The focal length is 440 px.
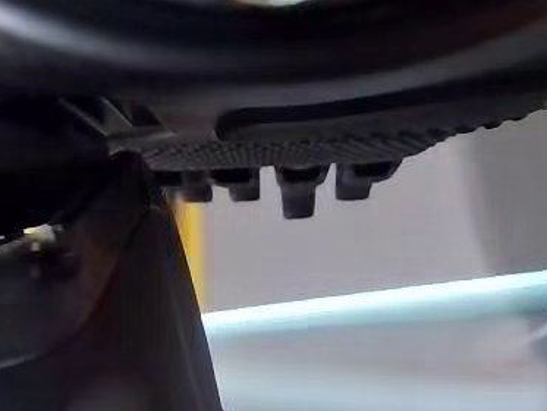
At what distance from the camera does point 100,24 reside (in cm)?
5.9

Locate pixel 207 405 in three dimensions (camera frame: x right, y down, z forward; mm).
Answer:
(-12, 37, 78)

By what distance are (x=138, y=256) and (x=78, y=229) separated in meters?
0.013

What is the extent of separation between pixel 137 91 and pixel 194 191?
0.060 metres

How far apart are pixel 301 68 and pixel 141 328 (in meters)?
0.043

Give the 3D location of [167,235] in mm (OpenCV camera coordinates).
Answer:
(-18, 5, 74)

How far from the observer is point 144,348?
0.194ft

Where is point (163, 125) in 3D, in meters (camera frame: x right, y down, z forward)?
(-0.018, -0.013, 0.074)

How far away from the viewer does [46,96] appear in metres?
0.065

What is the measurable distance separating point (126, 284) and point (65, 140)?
1.02 inches

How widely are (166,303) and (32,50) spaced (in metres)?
0.041

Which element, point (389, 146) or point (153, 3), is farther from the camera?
point (389, 146)

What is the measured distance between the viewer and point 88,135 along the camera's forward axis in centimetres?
7.1

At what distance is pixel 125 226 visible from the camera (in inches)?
2.52

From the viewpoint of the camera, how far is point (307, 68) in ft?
0.211

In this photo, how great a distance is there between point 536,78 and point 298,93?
0.037 meters

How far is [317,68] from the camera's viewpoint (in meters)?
0.064

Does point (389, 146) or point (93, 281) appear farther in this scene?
point (389, 146)

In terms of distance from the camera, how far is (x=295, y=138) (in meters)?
0.079

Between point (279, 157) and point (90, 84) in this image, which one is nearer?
point (90, 84)

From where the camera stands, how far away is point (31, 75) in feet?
0.198
